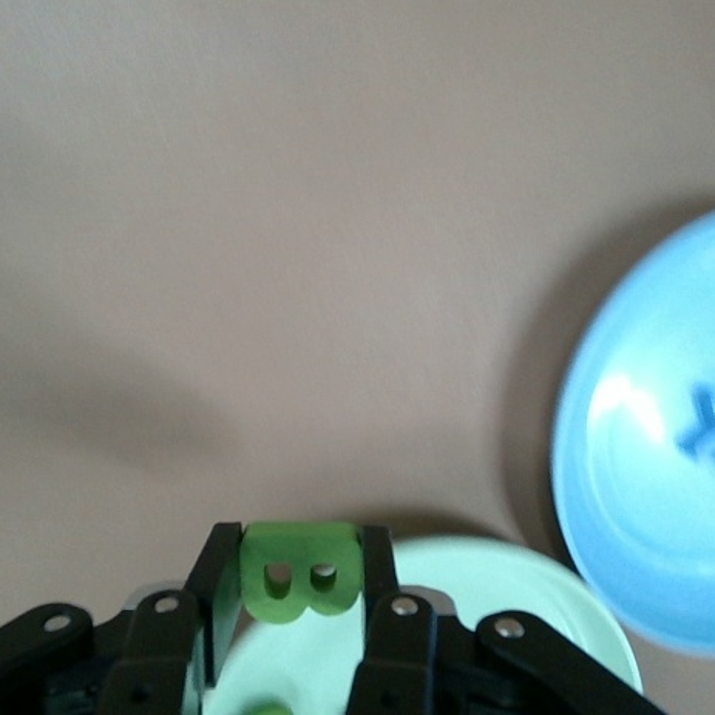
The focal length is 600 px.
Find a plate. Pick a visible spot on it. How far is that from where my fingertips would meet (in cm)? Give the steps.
Where the fingertips would meet: at (300, 577), depth ≈ 16.4 cm
Plate: at (692, 428), depth ≈ 26.9 cm
Ahead = object depth - fingertip depth = 26.9 - 16.4 = 10.5 cm
Right of the fingertips ≈ 17.0 cm
Down from the fingertips ≈ -2.7 cm
Straight-line distance = sqrt(ahead^2 + right^2 + down^2) = sqrt(10.5^2 + 17.0^2 + (-2.7)^2) = 20.2 cm
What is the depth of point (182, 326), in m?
0.228
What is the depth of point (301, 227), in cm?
23.0
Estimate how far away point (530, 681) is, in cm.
9.7
